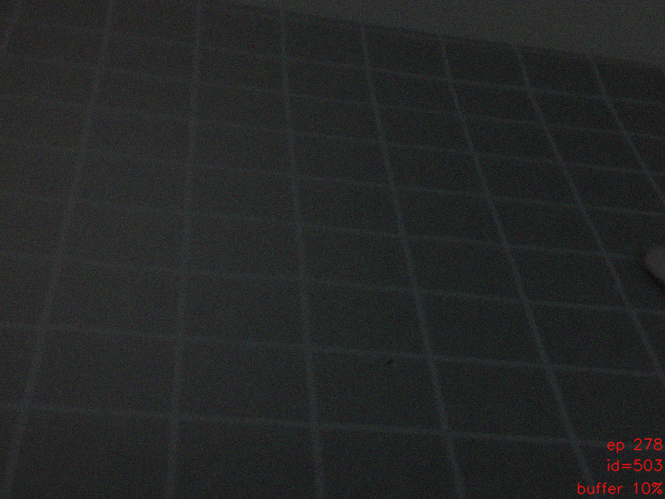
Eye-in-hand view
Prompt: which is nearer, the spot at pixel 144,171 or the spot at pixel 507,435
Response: The spot at pixel 507,435 sits closer.

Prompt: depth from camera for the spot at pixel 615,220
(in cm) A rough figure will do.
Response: Roughly 47cm.

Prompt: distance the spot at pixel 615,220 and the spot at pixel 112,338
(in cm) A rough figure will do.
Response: It's about 25cm.

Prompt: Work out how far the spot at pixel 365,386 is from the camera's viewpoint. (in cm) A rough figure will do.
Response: Somewhere near 35cm.

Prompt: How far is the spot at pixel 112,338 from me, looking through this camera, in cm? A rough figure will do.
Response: Somewhere near 35cm.

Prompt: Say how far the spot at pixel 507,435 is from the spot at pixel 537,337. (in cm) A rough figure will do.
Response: Roughly 6cm in a straight line.

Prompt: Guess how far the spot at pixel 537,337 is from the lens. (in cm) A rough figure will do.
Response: I'd estimate 39cm.

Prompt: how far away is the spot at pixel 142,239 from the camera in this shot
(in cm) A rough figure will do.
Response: It's 39cm away.

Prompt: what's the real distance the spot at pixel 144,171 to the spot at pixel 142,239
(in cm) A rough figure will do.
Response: Approximately 5cm.

